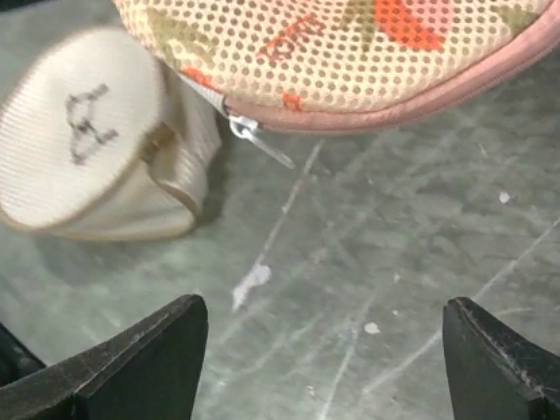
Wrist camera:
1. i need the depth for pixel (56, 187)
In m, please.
0.410
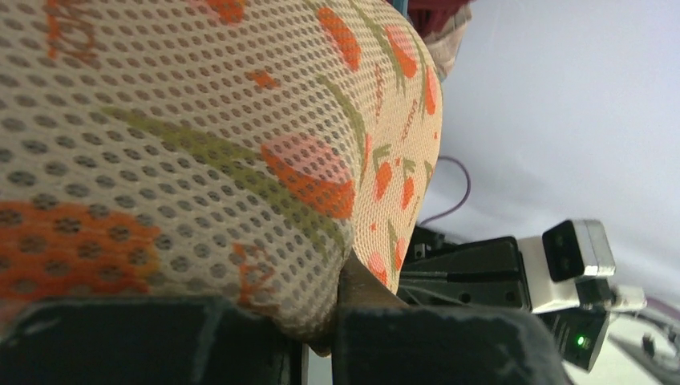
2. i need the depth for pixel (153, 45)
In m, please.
0.064
